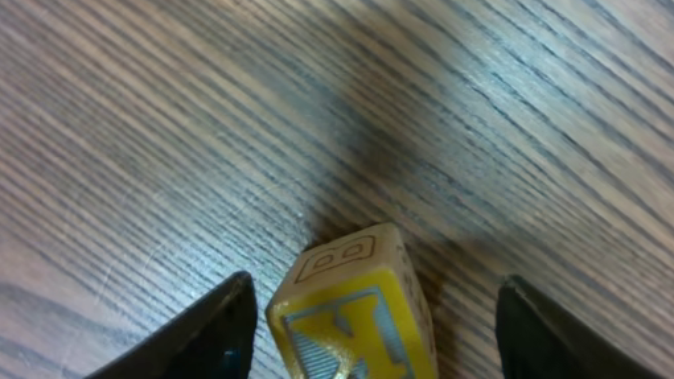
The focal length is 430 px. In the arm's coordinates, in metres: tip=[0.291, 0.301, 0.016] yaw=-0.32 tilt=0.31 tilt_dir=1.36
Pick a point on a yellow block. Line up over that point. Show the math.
Yellow block: at (353, 320)
Spot straight below the gripper: (373, 297)
Error right in the image ≈ -0.004 m
Error up in the image ≈ -0.003 m
Image right, in the arm's axes = (cos(yaw), sin(yaw)) = (cos(-0.32), sin(-0.32)) = (0.949, -0.315)
Image up, in the arm's axes = (-sin(yaw), cos(yaw)) = (0.315, 0.949)
Move = error right × image right + error up × image up = -0.004 × (0.949, -0.315) + (-0.003) × (0.315, 0.949) = (-0.005, -0.002) m
New position = tip + move = (0.291, 0.301) + (-0.005, -0.002) = (0.286, 0.299) m
Length of the move = √((-0.005)² + (-0.002)²) = 0.005 m
Lined up already (within 0.02 m)? 0.005 < 0.02, so yes
